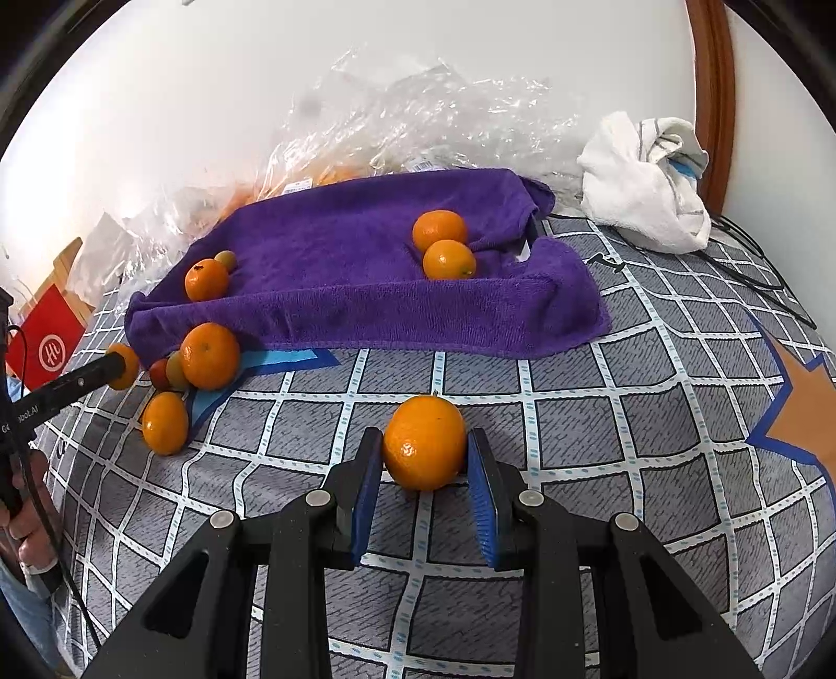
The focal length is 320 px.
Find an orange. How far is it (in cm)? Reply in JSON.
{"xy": [425, 439], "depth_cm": 10.6}
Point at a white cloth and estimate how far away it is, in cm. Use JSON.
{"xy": [634, 191], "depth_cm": 19.1}
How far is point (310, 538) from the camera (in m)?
0.063
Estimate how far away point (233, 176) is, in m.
0.430
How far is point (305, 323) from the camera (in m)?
0.172
